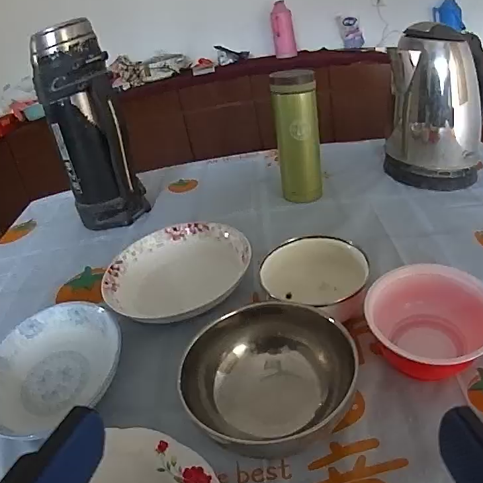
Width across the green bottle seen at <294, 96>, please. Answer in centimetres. 5.7 cm
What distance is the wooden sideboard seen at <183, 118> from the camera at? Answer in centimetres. 209.3 cm
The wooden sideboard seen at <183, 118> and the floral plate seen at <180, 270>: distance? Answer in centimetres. 190.6 cm
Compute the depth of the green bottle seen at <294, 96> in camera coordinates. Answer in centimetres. 48.2 cm
